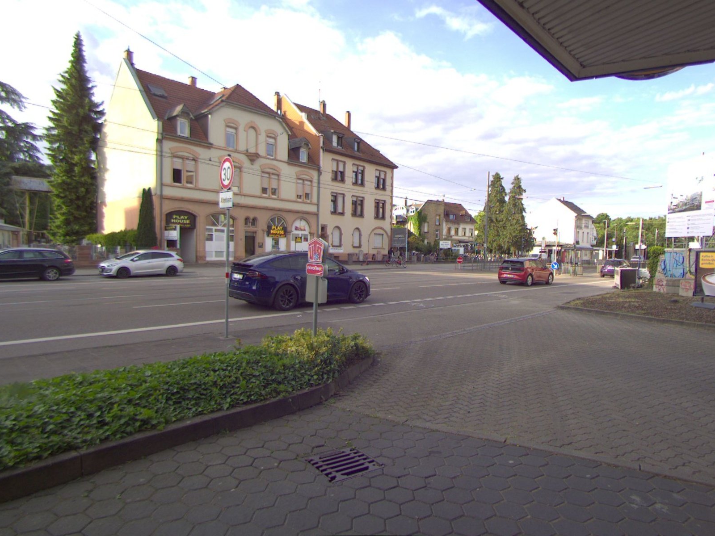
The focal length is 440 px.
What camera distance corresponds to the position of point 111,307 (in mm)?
11644

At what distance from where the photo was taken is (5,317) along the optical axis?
32.9 ft

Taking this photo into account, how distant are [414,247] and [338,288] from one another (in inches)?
2028

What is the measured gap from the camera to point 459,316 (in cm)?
1170

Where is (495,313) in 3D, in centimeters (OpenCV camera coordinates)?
(386, 123, 1216)

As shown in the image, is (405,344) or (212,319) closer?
(405,344)

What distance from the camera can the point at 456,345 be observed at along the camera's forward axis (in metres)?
8.04

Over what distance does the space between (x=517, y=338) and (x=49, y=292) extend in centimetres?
1436

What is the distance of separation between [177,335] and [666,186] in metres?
20.2

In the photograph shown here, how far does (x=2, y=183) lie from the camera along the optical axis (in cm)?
6128

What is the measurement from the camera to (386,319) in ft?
35.8

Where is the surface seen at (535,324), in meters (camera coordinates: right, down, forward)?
(4.19, 1.28, 10.20)

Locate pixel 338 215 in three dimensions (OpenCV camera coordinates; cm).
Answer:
(-206, -534, 4715)

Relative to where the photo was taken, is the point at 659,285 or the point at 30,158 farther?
the point at 30,158

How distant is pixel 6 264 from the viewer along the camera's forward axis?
20.5 m

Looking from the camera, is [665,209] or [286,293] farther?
[665,209]

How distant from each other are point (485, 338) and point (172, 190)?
31131 millimetres

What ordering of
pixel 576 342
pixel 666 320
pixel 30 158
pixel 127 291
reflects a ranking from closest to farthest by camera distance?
pixel 576 342 → pixel 666 320 → pixel 127 291 → pixel 30 158

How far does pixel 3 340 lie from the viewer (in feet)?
26.5

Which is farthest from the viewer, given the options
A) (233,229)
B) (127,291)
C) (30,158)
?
(30,158)

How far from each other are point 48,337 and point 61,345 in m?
0.70

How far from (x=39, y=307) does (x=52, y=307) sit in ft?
0.85

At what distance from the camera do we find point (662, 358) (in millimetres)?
6559
